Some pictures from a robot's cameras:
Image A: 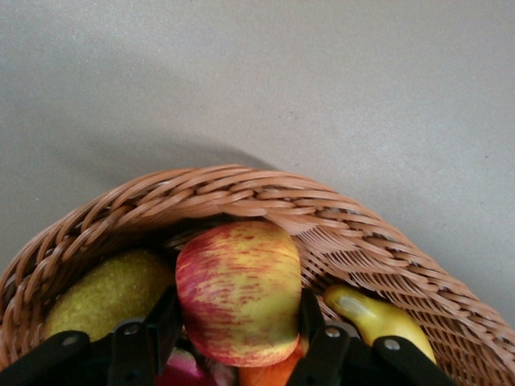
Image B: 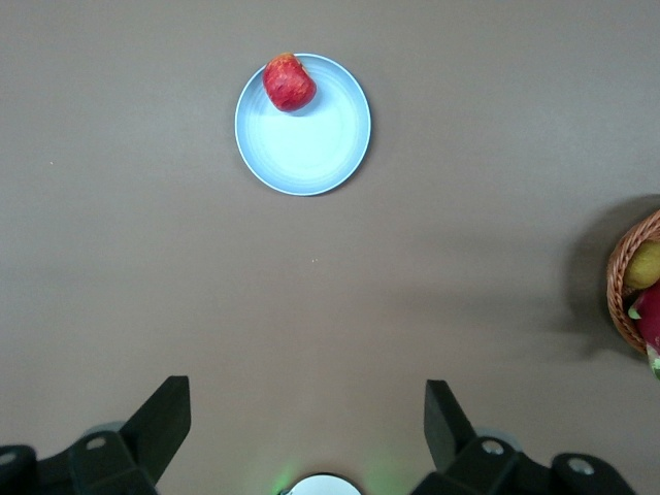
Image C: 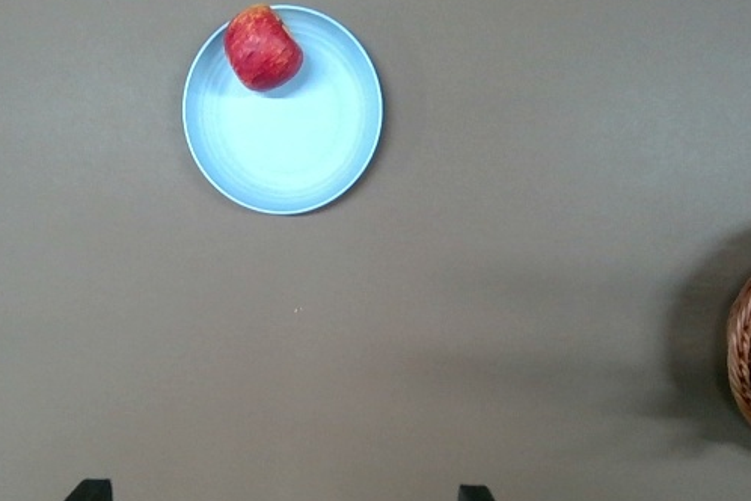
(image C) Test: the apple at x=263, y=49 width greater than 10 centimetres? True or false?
false

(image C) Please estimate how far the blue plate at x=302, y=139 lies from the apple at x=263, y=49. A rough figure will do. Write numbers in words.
ten centimetres

